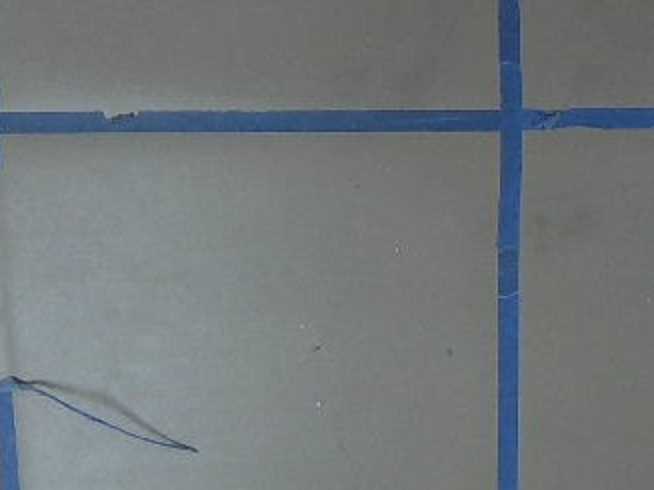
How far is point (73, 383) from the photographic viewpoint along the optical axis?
47.3cm

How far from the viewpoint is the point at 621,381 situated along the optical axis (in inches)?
17.53

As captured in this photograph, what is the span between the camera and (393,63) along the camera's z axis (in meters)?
0.437

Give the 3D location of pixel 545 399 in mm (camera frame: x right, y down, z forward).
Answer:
(107, 76, 450)

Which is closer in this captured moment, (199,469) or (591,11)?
(591,11)

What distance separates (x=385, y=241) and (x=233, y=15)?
0.127 metres

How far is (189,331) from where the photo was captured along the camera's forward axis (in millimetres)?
464

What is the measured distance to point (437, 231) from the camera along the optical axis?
0.445 m

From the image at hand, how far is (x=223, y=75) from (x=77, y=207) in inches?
3.71

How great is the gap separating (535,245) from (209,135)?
0.164 m

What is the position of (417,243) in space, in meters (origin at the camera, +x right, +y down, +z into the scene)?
(0.043, -0.001, 0.447)

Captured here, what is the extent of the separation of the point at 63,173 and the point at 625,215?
0.880ft

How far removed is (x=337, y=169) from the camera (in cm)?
44.6

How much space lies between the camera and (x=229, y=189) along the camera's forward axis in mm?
452

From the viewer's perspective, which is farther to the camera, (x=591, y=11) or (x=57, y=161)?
(x=57, y=161)

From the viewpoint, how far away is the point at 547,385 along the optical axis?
44.9 centimetres

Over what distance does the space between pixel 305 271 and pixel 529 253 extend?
0.356ft

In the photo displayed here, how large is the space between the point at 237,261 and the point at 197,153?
0.054 metres

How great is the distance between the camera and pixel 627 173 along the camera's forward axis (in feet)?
1.418

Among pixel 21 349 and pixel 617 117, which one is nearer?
pixel 617 117

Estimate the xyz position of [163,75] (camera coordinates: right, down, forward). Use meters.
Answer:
(-0.076, -0.079, 0.449)
